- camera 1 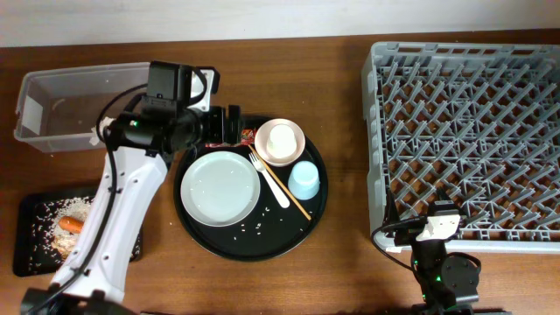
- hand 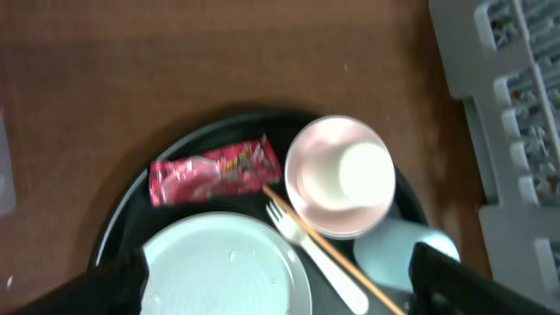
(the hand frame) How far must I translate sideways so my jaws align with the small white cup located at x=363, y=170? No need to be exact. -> 73 mm right
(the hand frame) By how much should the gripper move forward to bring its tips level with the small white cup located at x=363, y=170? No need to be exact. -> about 149 mm
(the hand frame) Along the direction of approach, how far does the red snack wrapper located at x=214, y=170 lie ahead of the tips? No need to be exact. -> about 184 mm
